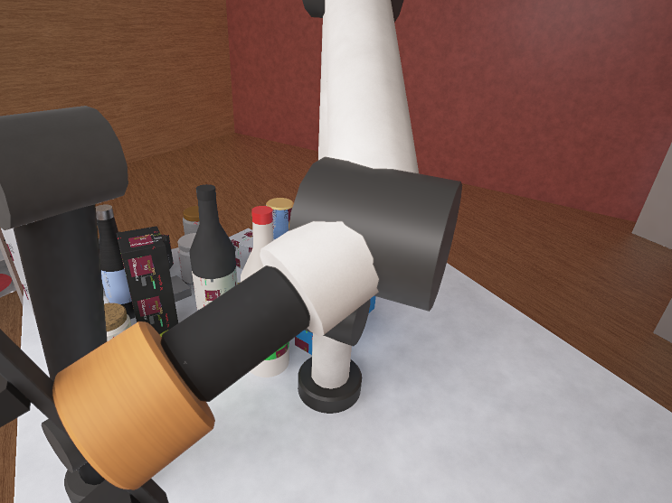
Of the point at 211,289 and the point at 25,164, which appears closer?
the point at 25,164

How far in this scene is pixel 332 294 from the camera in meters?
0.23

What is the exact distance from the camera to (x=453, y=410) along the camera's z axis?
693 mm

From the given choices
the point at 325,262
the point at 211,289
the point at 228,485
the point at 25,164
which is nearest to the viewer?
the point at 325,262

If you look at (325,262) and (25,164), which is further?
(25,164)

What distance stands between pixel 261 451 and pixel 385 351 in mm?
294

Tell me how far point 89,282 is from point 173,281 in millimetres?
613

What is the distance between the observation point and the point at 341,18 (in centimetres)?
34.6

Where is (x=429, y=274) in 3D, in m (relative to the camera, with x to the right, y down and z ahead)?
(0.050, 0.013, 0.225)

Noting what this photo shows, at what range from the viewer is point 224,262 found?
2.357 ft

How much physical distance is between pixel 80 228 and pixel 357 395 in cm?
51.0

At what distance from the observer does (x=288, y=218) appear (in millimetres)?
1105

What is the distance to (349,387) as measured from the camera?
2.228ft

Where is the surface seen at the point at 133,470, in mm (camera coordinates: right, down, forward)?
(-89, 96, 188)

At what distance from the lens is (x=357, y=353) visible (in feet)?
2.61

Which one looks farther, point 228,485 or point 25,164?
point 228,485

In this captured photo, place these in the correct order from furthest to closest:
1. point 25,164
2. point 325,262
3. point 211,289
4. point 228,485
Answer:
point 211,289
point 228,485
point 25,164
point 325,262

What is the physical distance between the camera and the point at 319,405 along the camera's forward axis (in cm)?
66.6

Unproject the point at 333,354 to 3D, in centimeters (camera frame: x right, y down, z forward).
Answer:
(-0.4, 15.6, 63.9)

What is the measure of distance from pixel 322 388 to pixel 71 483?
0.34 metres

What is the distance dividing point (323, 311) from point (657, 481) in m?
0.67

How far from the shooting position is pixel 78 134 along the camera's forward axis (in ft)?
0.89

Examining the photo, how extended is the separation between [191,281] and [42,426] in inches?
18.89
